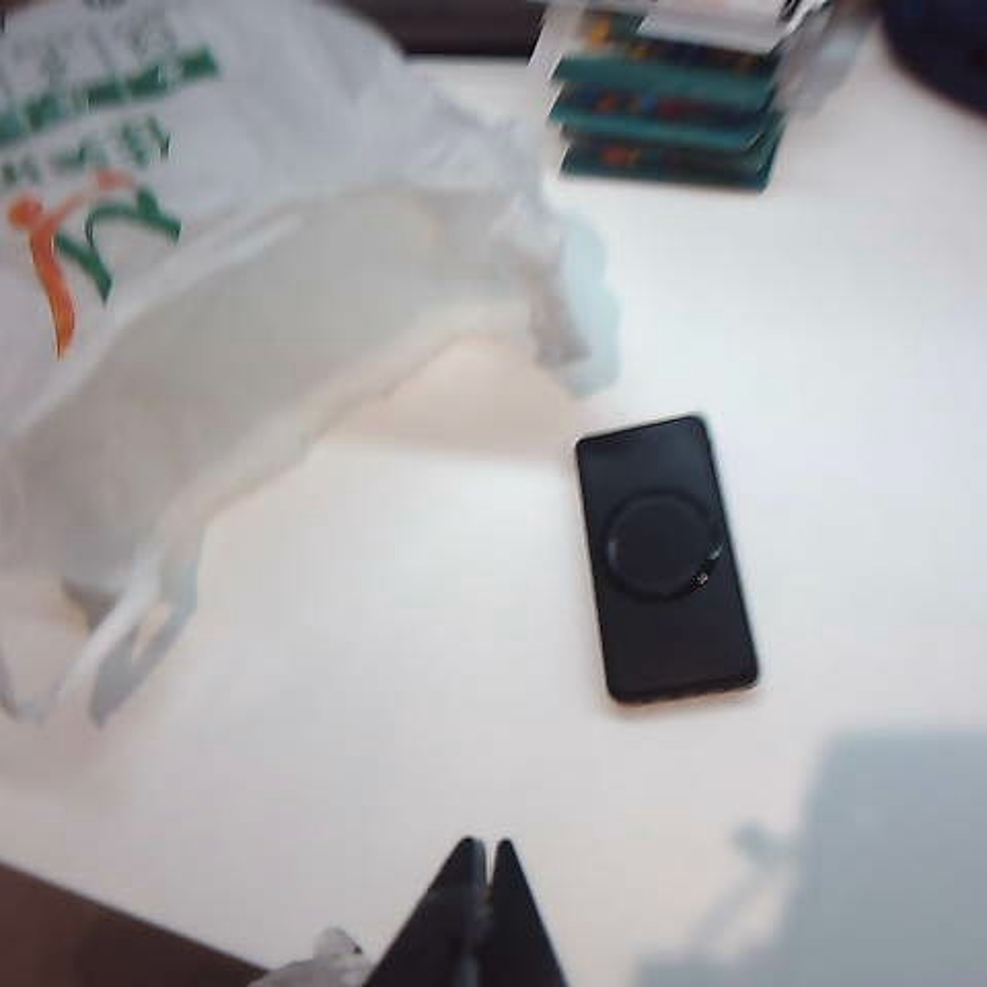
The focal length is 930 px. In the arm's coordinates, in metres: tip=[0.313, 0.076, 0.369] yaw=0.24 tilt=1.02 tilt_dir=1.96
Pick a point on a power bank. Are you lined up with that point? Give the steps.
Power bank: pixel (663, 558)
Where the gripper would land if it went straight down: (742, 931)
Offset right in the image ≈ -0.026 m
Offset up in the image ≈ 0.159 m
Image right, in the arm's axes = (cos(yaw), sin(yaw)) = (cos(0.24), sin(0.24)) = (0.971, 0.238)
Image up, in the arm's axes = (-sin(yaw), cos(yaw)) = (-0.238, 0.971)
Move = offset right · image right + offset up · image up = -0.026 · (0.971, 0.238) + 0.159 · (-0.238, 0.971) = (-0.063, 0.148) m
New position = tip + move = (0.313, 0.076) + (-0.063, 0.148) = (0.250, 0.224) m
Distance to move = √((-0.063)² + 0.148²) = 0.161 m
Lined up (within 0.02 m)? 0.161 ≥ 0.02, so no
